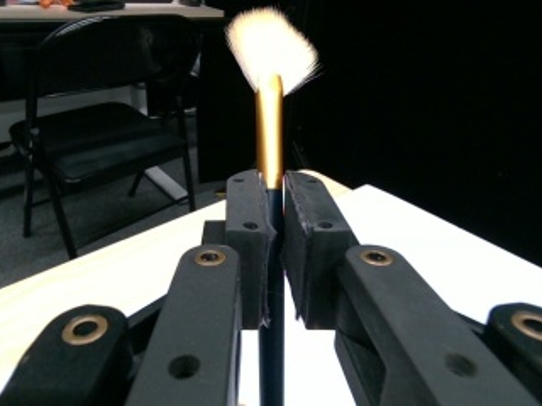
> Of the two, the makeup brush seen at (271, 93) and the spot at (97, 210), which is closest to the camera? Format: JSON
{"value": "makeup brush seen at (271, 93)"}
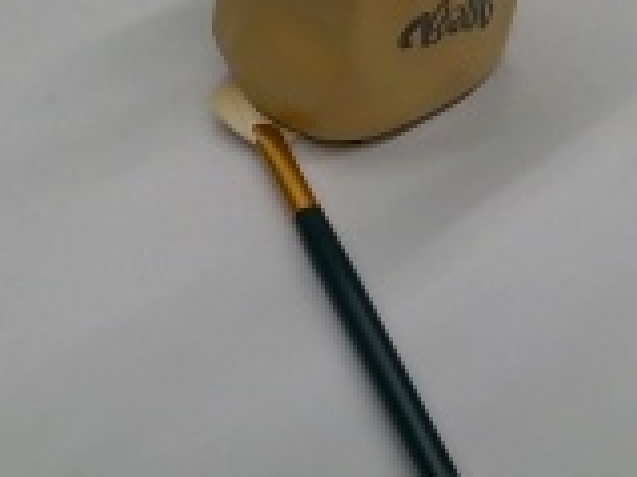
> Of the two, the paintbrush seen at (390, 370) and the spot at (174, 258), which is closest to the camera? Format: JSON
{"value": "paintbrush seen at (390, 370)"}
